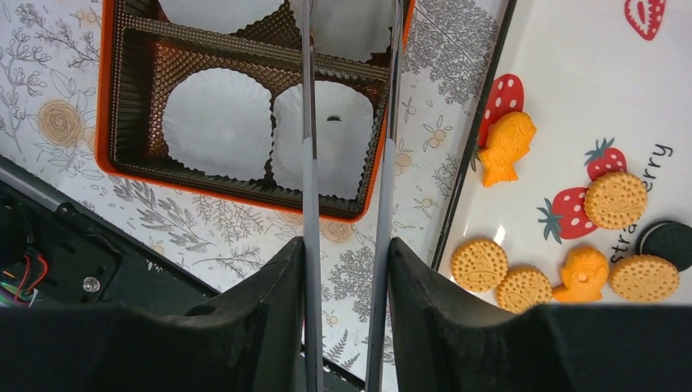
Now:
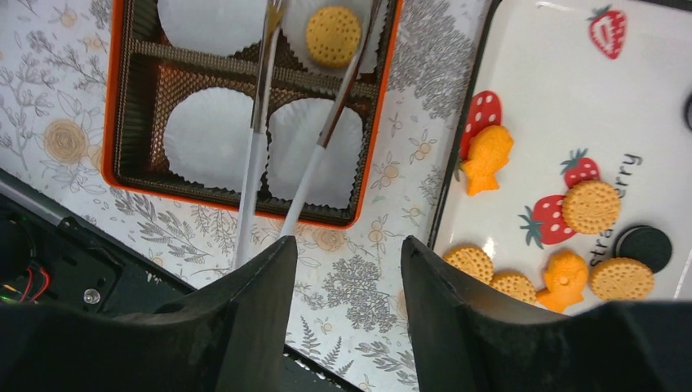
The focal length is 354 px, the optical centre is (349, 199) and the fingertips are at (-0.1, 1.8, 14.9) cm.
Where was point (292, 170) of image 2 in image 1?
[298, 158]
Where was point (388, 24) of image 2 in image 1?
[403, 1]
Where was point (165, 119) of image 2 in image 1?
[163, 101]
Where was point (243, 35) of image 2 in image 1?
[246, 10]
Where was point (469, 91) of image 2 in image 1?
[489, 75]
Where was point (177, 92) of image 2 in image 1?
[176, 72]
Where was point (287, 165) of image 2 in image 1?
[293, 152]
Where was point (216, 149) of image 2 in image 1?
[218, 134]
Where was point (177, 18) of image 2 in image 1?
out of view
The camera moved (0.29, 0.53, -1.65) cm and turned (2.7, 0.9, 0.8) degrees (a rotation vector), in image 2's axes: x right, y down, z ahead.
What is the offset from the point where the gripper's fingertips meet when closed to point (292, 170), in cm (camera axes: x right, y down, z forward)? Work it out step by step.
Match in image 1: (298, 158)
Lens distortion: small
Corrected for the turn = (298, 158) rotated by (-2.7, -0.9, -0.8) degrees = (292, 176)
Parallax in y = 176 - 170 = 6 px, too small to triangulate
Depth ≈ 31.2 cm
Right of the camera = (x - centre x) * depth / focal length = (292 - 349) * 31.2 / 354 = -5.0 cm
Down from the camera = (y - centre y) * depth / focal length = (170 - 199) * 31.2 / 354 = -2.6 cm
Offset = (right, down, depth) - fingertips = (-5.0, -2.6, 31.2) - (-0.1, 1.8, 14.9) = (-4.9, -4.4, 16.3) cm
Between the fingers? no
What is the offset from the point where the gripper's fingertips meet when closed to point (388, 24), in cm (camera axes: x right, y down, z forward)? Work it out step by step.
Match in image 1: (403, 1)
Lens distortion: small
Corrected for the turn = (403, 1) rotated by (-2.7, -0.9, -0.8) degrees = (393, 22)
Parallax in x = 393 - 388 = 5 px, too small to triangulate
Depth ≈ 26.4 cm
Right of the camera = (x - centre x) * depth / focal length = (388 - 349) * 26.4 / 354 = 2.9 cm
Down from the camera = (y - centre y) * depth / focal length = (24 - 199) * 26.4 / 354 = -13.1 cm
Offset = (right, down, depth) - fingertips = (2.9, -13.1, 26.4) - (-0.1, 1.8, 14.9) = (3.0, -14.9, 11.5) cm
Between the fingers? no
